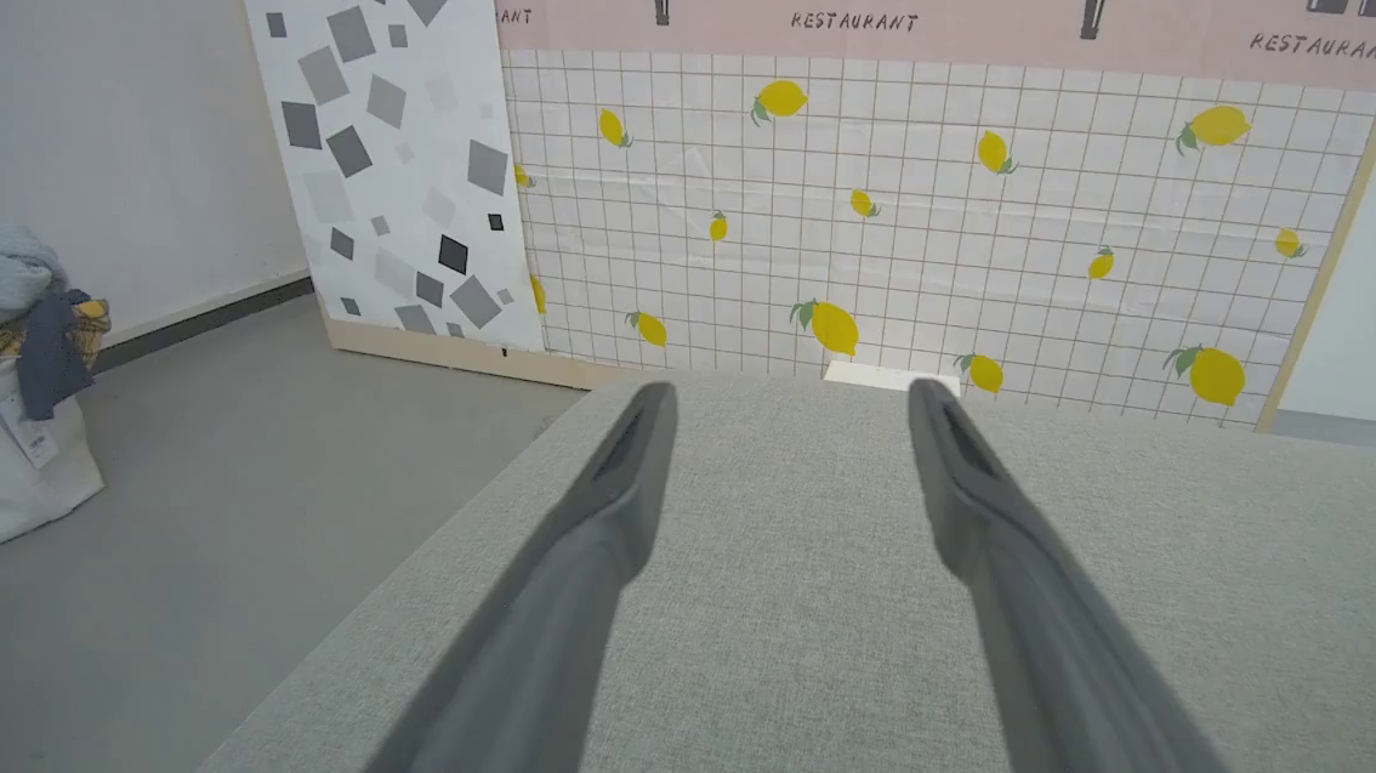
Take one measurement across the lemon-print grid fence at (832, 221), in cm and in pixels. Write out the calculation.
True span ~ 124.0 cm
Edges: (520, 196), (1321, 261)
Apparent span = sqrt((1321 - 520)**2 + (261 - 196)**2) = 804 px
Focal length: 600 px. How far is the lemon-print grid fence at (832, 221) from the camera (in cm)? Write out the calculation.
Distance from the camera = focal length * true span / apparent span = 600 * 124.0 / 804 = 92.5 cm
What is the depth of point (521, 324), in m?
1.185
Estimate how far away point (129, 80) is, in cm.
118.4
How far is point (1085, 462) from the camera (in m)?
0.397
